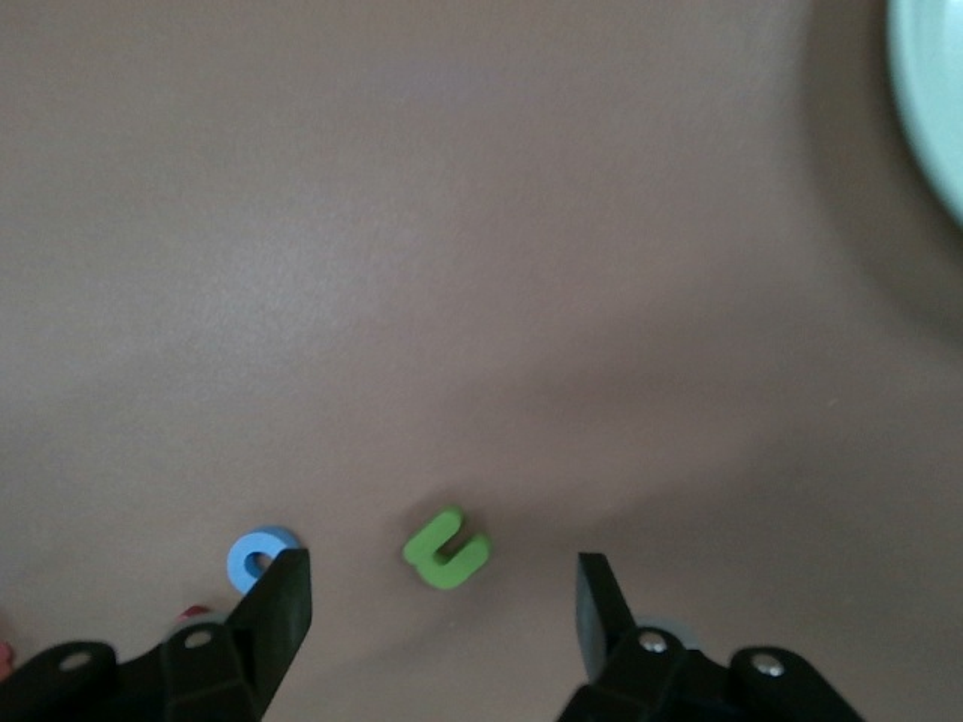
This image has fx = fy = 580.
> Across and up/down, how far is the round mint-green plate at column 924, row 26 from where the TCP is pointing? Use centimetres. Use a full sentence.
The planar move that aligns the end effector with the round mint-green plate is 14.4cm right and 16.0cm up.
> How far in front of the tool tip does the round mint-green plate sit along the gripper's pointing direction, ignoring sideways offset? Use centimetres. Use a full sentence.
Only counting the approach direction, the round mint-green plate is forward of the fingertip plane by 2.9cm.
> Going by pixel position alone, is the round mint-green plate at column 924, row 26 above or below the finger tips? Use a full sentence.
The round mint-green plate at column 924, row 26 appears above the finger tips in the photo.
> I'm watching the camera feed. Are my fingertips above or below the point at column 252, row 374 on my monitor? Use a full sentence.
In the image, the fingertips are below the point at column 252, row 374.
